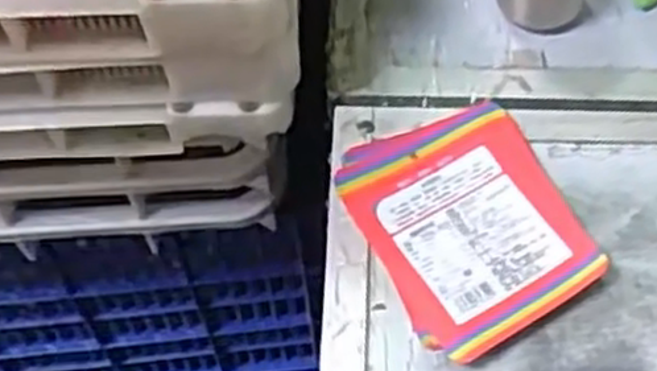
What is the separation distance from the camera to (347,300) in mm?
560

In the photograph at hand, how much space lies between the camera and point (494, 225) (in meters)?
0.565

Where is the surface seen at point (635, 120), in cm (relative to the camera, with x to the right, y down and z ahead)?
(20.3, -4.3, 61.5)

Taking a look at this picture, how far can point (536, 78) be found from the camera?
0.634 m

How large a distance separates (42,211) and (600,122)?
43.9cm

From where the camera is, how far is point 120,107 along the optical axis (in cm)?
62.4

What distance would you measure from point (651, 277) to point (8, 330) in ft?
2.294

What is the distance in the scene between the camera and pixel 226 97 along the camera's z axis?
0.617 metres

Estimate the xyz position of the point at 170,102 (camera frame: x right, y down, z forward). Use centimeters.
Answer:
(-9.6, -5.1, 61.9)

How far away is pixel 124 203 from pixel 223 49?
254 mm

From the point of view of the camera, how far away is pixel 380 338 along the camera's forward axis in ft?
1.811

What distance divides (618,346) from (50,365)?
0.745 meters

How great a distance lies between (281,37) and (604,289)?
24.1 centimetres

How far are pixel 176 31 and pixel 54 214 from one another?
28.0 cm

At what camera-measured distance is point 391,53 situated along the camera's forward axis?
65.3 cm

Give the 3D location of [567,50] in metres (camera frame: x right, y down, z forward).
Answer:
(0.164, -0.092, 0.643)

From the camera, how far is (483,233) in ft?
1.845

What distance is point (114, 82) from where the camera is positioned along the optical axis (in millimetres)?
614
